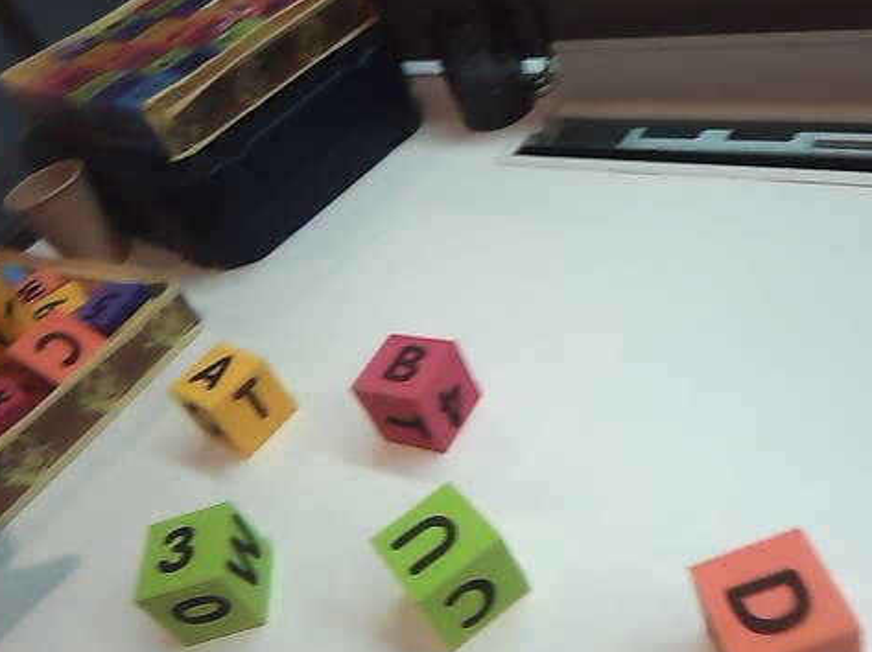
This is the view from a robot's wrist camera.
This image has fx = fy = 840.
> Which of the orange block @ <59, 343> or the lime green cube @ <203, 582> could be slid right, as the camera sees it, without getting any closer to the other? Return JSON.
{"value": "the lime green cube"}
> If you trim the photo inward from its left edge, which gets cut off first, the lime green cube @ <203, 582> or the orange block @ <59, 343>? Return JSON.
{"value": "the orange block"}
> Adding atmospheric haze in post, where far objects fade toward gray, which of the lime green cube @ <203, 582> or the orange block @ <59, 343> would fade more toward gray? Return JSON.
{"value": "the orange block"}
